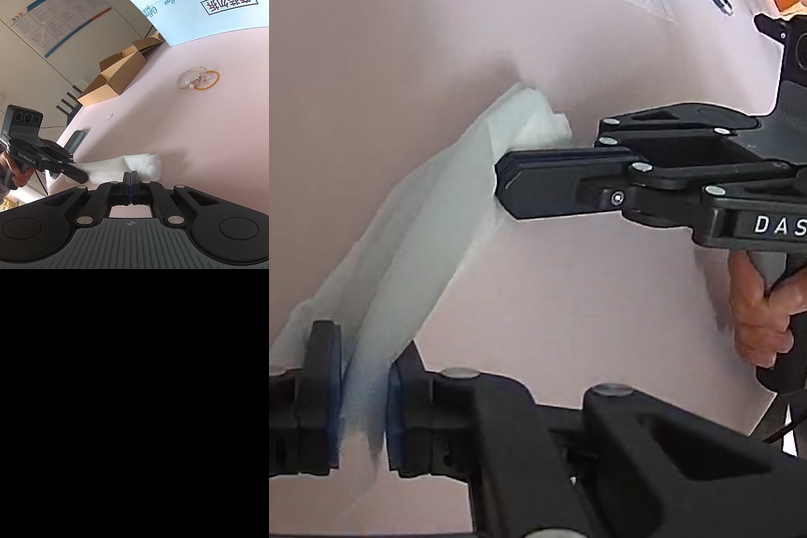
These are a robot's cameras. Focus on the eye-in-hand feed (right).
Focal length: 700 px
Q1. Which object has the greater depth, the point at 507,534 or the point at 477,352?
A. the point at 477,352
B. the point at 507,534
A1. A

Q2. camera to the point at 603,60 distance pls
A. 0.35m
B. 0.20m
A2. A

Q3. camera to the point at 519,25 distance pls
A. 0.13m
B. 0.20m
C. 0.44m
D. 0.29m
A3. D

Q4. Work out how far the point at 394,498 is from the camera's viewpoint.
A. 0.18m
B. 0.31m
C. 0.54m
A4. A

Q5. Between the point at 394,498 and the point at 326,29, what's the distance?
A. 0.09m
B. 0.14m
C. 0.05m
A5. B

